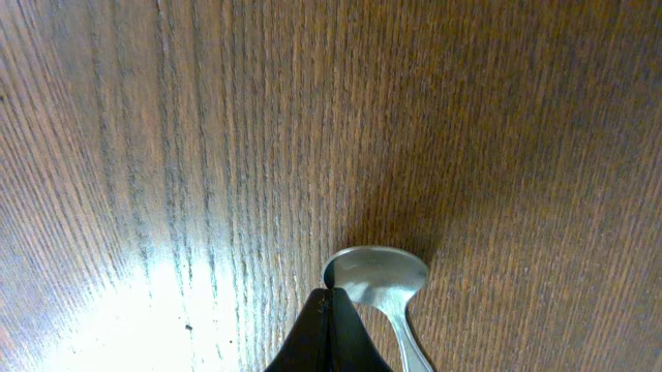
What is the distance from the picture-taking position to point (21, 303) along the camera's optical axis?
0.370ft

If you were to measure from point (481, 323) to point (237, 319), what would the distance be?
0.080 metres

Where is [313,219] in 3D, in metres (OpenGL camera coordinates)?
(-0.005, -0.009, -0.096)

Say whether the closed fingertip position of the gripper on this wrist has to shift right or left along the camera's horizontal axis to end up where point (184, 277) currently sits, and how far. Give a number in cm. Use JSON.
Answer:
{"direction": "left", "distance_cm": 4.6}

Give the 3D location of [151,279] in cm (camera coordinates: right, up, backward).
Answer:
(-5.8, -3.0, -10.6)

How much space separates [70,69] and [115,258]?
0.056 metres

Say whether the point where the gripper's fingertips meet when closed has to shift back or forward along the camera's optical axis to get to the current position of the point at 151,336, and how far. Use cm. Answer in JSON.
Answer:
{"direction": "forward", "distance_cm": 2.1}

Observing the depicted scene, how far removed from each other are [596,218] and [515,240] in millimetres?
22

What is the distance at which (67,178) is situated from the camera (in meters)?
0.094

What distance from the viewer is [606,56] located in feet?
0.251

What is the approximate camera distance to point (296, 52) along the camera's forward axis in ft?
0.259

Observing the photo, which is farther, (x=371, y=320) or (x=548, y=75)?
(x=371, y=320)

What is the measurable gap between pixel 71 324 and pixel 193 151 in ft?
0.272

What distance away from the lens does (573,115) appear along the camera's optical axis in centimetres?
8.2

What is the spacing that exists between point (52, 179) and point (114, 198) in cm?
1.8

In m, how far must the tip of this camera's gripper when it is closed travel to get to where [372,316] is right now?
0.020

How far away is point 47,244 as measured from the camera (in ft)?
0.338

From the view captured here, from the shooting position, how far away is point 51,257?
10.5 cm

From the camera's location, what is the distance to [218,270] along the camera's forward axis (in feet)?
0.341

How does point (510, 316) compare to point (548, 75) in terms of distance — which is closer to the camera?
point (548, 75)

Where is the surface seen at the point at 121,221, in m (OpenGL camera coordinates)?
(-0.063, -0.010, -0.099)

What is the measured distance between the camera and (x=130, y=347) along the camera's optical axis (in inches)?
4.67

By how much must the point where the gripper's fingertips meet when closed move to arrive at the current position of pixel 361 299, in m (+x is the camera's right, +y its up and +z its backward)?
(0.010, 0.000, -0.007)

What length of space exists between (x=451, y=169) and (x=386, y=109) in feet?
0.078
